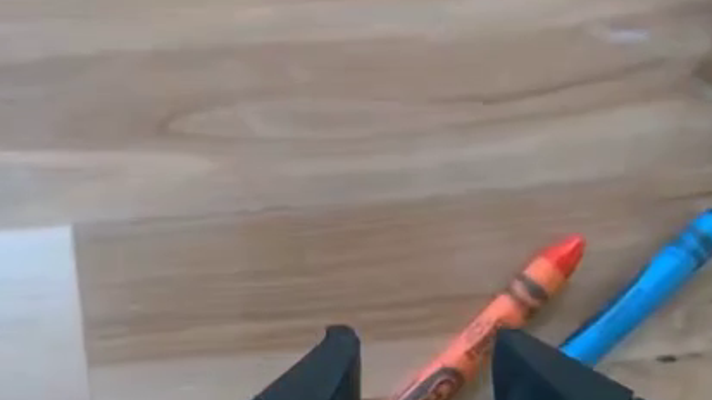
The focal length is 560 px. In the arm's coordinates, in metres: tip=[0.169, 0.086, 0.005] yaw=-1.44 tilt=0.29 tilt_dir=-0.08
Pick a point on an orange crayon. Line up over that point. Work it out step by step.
Orange crayon: pixel (468, 362)
Going straight down, the gripper lands at: (422, 326)
Offset right in the image ≈ 0.010 m
Offset up in the image ≈ -0.007 m
Image right, in the arm's axes = (cos(yaw), sin(yaw)) = (cos(-1.44), sin(-1.44)) = (0.130, -0.991)
Image up, in the arm's axes = (-sin(yaw), cos(yaw)) = (0.991, 0.130)
Move = offset right × image right + offset up × image up = 0.010 × (0.130, -0.991) + (-0.007) × (0.991, 0.130) = (-0.006, -0.011) m
Target = tip + move = (0.169, 0.086) + (-0.006, -0.011) = (0.163, 0.075) m
Distance to move = √((-0.006)² + (-0.011)²) = 0.013 m
Lined up before the move (within 0.02 m)? 0.013 < 0.02, so yes
